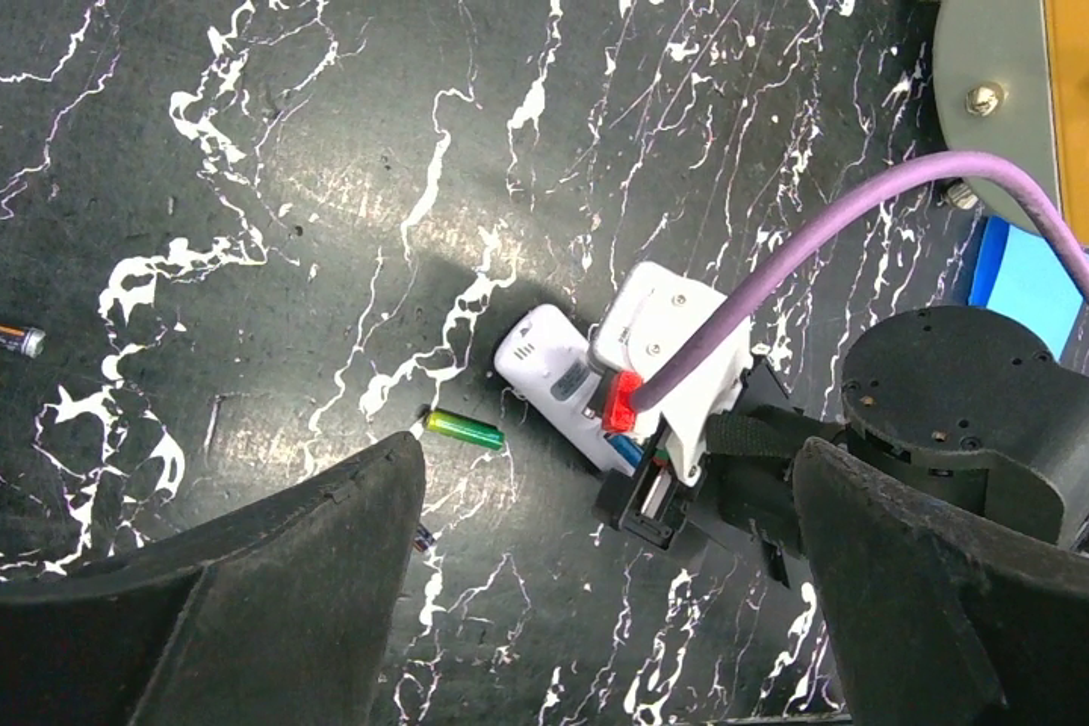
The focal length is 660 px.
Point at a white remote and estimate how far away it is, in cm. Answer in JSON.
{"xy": [542, 354], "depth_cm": 33.6}
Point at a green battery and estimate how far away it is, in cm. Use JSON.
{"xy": [466, 430], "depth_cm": 33.4}
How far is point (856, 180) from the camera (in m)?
0.463
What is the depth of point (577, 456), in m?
0.381
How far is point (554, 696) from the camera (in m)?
0.405
